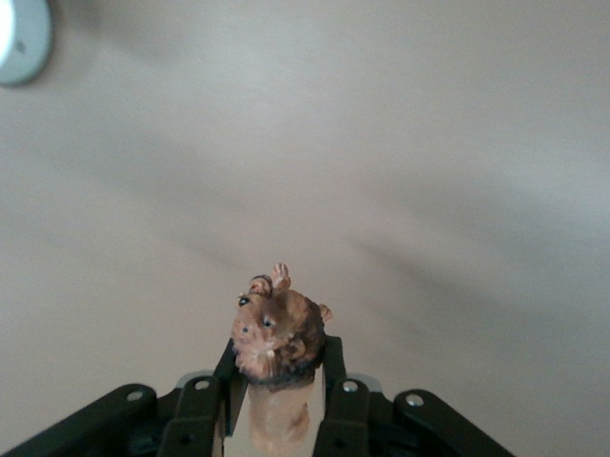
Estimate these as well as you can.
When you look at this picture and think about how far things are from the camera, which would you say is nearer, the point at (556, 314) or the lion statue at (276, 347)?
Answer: lion statue at (276, 347)
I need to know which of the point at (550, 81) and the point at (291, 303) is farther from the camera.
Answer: point at (550, 81)
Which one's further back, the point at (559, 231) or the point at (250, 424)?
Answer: point at (559, 231)
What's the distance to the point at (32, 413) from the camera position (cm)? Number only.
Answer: 46.8
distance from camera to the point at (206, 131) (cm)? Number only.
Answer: 33.6
